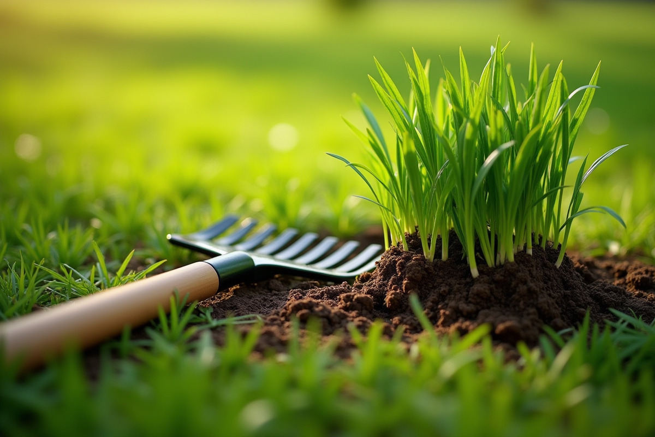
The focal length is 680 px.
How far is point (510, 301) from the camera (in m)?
0.36
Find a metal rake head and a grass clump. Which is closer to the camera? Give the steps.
Metal rake head: pixel (283, 250), depth ≈ 48.7 cm
Grass clump: pixel (479, 160), depth ≈ 36.6 cm
Depths: 36.6 < 48.7
Closer to the camera: grass clump
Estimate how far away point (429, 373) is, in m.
0.31
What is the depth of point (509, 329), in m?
0.34
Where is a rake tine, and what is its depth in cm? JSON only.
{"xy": [215, 229], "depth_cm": 48.2}
